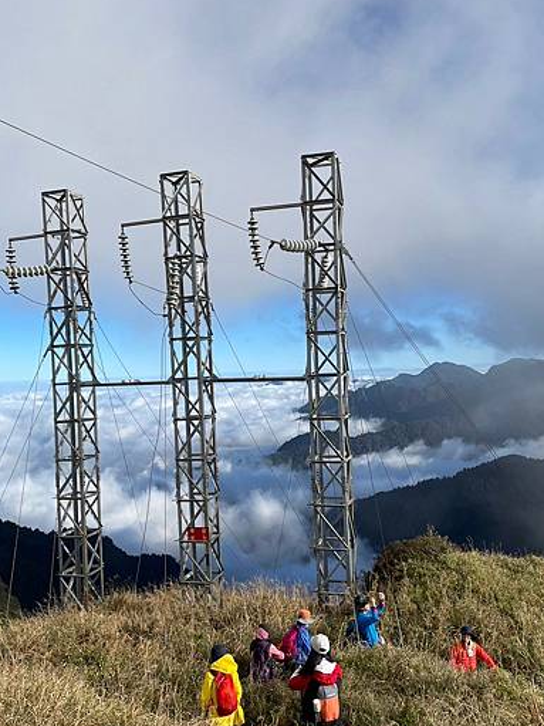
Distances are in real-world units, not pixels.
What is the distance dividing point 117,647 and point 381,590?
6.32m

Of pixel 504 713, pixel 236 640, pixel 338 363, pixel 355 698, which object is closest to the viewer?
pixel 504 713

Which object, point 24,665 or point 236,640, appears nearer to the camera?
point 24,665

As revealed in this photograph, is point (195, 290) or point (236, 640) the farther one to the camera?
point (195, 290)

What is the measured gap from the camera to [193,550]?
792 inches

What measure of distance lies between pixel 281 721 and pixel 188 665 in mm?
2297

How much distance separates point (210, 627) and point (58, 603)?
1186 cm

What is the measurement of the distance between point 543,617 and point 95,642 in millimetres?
9193

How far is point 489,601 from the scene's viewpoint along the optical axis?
14364 millimetres

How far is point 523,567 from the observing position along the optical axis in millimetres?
16594

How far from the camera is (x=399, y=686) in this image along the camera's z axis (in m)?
9.41

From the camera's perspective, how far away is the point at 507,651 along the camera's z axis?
12.8 m

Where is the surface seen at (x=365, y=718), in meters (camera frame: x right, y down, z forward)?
(1.13, 4.29, 8.01)

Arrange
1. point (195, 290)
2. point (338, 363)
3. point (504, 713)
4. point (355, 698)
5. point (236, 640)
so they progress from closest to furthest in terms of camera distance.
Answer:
1. point (504, 713)
2. point (355, 698)
3. point (236, 640)
4. point (338, 363)
5. point (195, 290)

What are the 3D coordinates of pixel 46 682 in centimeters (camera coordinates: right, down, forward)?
(-241, 341, 714)

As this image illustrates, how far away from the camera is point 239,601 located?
1477 centimetres

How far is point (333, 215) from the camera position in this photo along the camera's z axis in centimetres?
1624

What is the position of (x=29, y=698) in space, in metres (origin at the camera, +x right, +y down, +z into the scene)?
(-2.38, 3.29, 6.57)

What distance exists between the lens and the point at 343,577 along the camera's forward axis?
54.3 feet

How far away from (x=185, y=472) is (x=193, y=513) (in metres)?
1.30

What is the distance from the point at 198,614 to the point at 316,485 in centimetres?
421

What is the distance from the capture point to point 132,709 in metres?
6.48

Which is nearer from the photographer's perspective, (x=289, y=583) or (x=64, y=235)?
(x=289, y=583)
